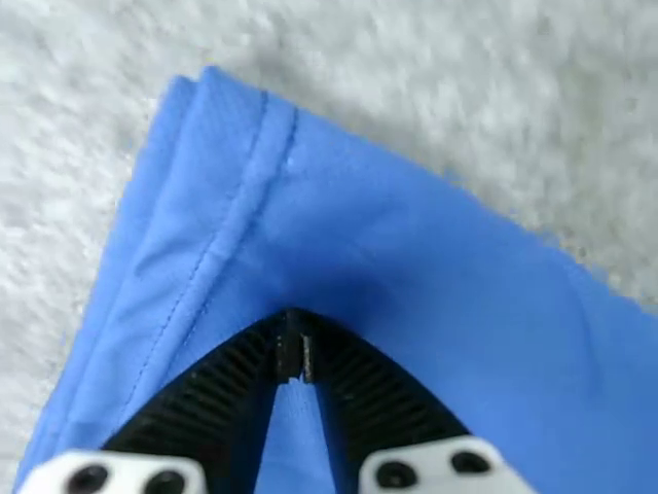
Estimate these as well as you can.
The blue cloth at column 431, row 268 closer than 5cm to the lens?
no
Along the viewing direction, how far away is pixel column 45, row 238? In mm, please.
about 121mm
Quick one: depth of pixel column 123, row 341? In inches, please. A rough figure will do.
about 5in
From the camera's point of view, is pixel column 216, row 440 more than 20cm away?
no
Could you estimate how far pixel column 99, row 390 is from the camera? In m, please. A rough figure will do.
about 0.13m
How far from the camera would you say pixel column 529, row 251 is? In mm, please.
about 125mm
